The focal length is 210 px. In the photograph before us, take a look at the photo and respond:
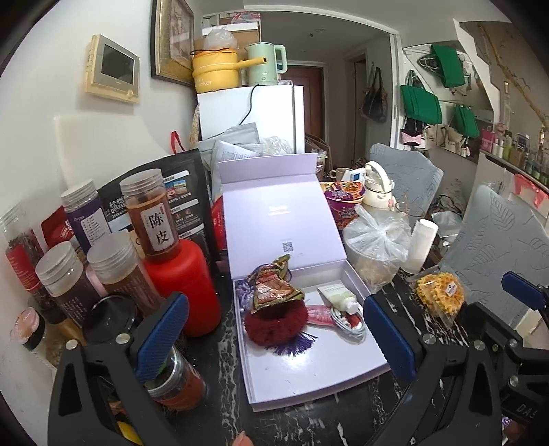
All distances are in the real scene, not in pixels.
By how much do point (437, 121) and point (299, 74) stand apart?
2.723 meters

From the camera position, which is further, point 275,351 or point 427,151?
point 427,151

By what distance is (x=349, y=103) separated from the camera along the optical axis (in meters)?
2.602

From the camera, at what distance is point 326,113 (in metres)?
3.256

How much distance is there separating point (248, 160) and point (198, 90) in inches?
27.36

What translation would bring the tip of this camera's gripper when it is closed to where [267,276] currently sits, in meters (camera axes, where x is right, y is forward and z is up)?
(-0.010, 0.200, -0.036)

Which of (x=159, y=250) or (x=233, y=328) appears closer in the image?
(x=159, y=250)

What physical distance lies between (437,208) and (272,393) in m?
2.081

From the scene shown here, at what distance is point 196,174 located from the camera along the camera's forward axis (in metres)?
0.348

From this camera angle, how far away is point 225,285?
429 millimetres

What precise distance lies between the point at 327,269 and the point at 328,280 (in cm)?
2.9

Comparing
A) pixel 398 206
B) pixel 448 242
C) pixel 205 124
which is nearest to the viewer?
pixel 398 206

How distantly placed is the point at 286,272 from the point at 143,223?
9.40 inches

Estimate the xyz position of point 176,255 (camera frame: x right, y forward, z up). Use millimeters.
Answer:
(-136, 272, -32)

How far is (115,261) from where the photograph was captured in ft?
0.537

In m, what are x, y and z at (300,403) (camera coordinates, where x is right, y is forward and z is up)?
(0.038, 0.222, -0.242)

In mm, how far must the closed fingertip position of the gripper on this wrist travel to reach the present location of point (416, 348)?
92

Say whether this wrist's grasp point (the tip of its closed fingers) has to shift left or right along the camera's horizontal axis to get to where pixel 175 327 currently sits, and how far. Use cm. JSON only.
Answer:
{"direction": "left", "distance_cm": 4.9}

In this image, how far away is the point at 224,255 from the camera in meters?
0.440

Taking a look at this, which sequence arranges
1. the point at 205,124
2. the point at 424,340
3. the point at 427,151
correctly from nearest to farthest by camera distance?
the point at 424,340 < the point at 205,124 < the point at 427,151

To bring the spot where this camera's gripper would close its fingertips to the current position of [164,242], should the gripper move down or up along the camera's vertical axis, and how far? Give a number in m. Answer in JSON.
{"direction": "up", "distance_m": 0.021}

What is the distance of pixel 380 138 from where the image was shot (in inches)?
73.24

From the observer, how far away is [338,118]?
2991 mm

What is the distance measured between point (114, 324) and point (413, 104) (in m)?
2.089

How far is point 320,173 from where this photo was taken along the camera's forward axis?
0.841m

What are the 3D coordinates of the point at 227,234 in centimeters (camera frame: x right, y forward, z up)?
(-9.0, 40.4, -0.5)
